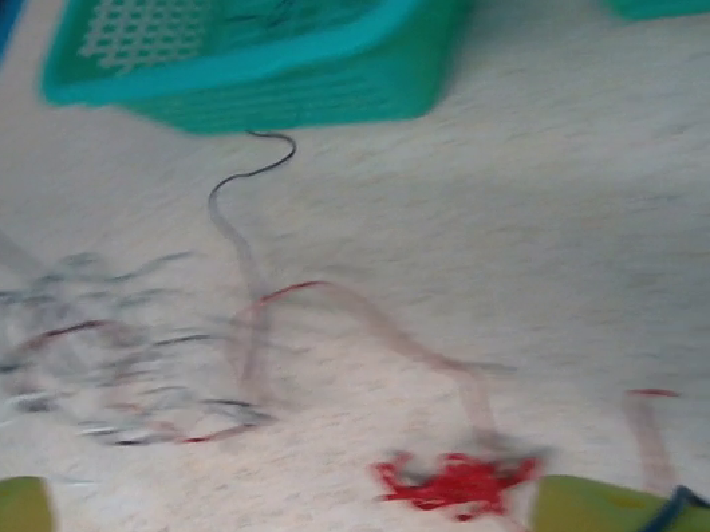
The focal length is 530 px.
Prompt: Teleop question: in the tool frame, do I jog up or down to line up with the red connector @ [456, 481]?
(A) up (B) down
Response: B

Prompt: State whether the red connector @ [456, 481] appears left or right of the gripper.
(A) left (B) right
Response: B

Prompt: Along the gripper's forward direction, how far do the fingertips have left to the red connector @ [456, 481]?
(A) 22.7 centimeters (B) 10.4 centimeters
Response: B

